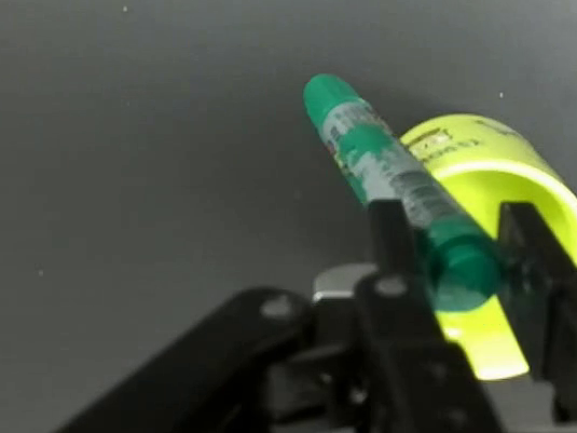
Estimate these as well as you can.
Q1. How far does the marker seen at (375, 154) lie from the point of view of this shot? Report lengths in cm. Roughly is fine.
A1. Around 22 centimeters

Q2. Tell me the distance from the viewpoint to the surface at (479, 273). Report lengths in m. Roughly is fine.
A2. Around 0.16 meters

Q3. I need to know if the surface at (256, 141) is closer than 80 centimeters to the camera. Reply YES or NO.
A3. YES

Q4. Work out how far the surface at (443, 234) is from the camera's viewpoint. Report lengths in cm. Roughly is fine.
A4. Around 16 centimeters

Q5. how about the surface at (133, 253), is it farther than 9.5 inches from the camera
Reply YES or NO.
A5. YES

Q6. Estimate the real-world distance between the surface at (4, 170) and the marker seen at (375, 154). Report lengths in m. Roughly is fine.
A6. Around 0.25 meters

